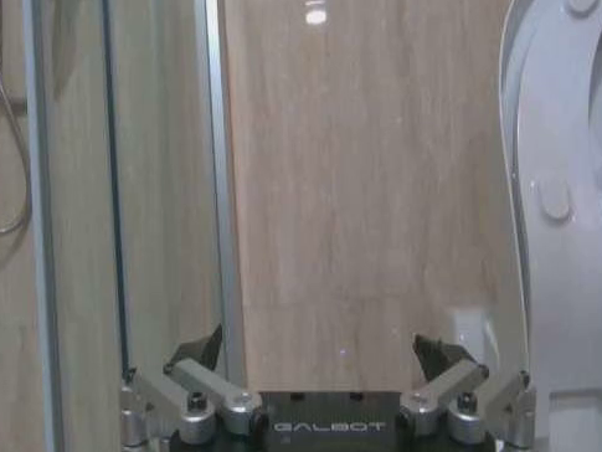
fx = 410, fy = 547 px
[request] Tell which is farther away: point [395, 6] or point [103, 294].
[reply] Point [395, 6].
[request] What's the distance from my viewpoint to point [359, 379] (cm)? Round it. Spell it out.
[reply] Sixty-nine centimetres.
[request] Quick one: depth of point [97, 281] (cm)? Round it. Spell it out.
[reply] Thirty-five centimetres.
[request] How far apart are point [395, 6] and point [103, 294] in real space, point to point (cm)? Round it. Spell it out.
[reply] Sixty-three centimetres.
